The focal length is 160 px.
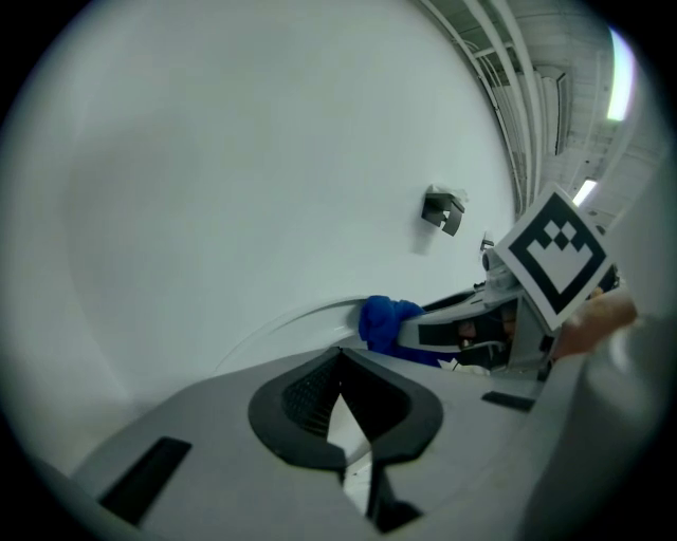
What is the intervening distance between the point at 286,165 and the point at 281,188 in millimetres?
52

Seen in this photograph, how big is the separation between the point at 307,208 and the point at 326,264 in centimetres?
15.0

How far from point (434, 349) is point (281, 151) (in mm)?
410

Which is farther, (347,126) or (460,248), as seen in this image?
(460,248)

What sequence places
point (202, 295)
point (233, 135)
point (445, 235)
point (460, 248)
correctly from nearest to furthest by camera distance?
point (233, 135) → point (202, 295) → point (445, 235) → point (460, 248)

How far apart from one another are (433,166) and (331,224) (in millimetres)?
529

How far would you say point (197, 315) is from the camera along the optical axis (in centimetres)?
28.4

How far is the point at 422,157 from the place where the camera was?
1.598 ft

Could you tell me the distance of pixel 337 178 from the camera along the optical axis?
362 millimetres

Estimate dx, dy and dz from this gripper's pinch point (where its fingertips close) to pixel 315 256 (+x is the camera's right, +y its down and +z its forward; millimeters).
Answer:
(-66, -90, 285)

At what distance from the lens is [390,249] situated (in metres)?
0.527

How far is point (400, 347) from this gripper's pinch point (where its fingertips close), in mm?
67

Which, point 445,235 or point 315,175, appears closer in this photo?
point 315,175

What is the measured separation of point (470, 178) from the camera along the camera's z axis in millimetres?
759

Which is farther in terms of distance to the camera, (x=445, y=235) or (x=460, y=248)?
(x=460, y=248)

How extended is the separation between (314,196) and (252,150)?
16.6cm

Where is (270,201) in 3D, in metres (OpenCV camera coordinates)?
(-0.143, -0.146, 0.304)

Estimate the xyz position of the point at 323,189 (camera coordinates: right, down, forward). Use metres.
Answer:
(-0.037, -0.192, 0.353)

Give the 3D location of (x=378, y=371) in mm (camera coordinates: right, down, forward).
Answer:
(20, 52, 73)

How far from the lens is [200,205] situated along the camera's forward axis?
9.33 inches

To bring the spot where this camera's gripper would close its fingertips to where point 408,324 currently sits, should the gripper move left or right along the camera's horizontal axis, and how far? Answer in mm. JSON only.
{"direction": "right", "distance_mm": 54}

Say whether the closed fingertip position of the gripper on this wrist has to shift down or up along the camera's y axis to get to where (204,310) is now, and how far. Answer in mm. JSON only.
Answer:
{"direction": "down", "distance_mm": 35}

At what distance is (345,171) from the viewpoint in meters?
0.365

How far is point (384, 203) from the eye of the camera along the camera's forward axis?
0.456 meters

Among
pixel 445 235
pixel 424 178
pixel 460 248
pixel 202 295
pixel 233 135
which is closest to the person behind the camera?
pixel 233 135

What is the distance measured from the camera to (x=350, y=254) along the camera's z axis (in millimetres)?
448

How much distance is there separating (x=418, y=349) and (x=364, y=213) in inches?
15.05
